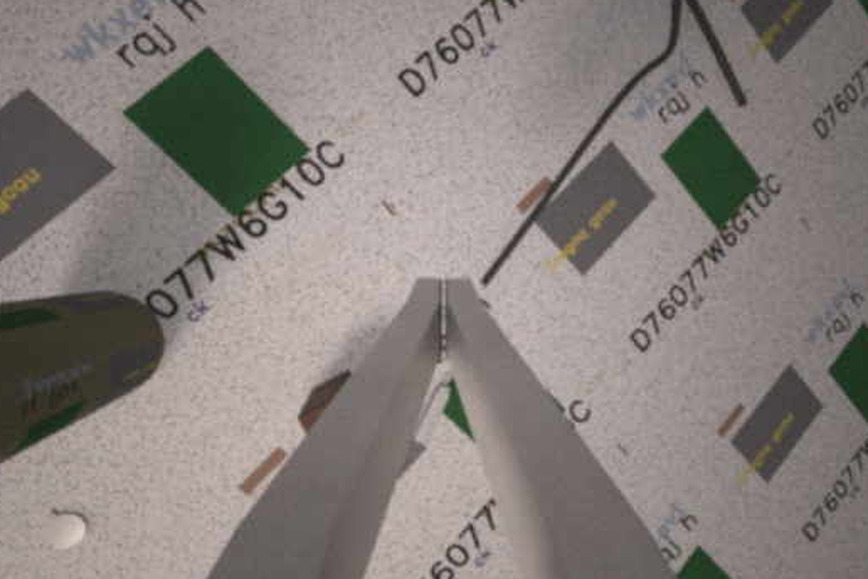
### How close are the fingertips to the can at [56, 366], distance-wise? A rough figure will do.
165 millimetres

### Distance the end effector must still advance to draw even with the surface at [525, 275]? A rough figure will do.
117 millimetres

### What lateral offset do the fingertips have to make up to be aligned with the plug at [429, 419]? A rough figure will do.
left 10 millimetres

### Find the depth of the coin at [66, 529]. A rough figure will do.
195 millimetres

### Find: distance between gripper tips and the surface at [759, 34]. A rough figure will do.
396 millimetres

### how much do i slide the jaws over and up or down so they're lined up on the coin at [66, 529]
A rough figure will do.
left 228 millimetres, down 160 millimetres

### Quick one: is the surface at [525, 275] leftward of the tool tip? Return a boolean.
false

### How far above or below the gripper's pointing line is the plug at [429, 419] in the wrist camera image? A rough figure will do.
down 127 millimetres

